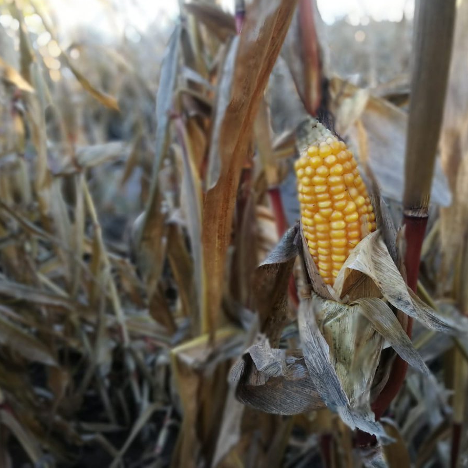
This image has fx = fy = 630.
Operator: how wide the corn cob seen at <331, 201> is (millimeters)?
Robot: Probably around 42 mm.
Operator: what is distance of the curled dry leaf seen at <330, 376> to the camera
Answer in millimeters.
Robot: Somewhere near 378 mm.
Operator: How far off is the corn cob seen at <331, 201> from whoever took this picture (millimeters)?
Robot: Roughly 396 mm from the viewpoint.
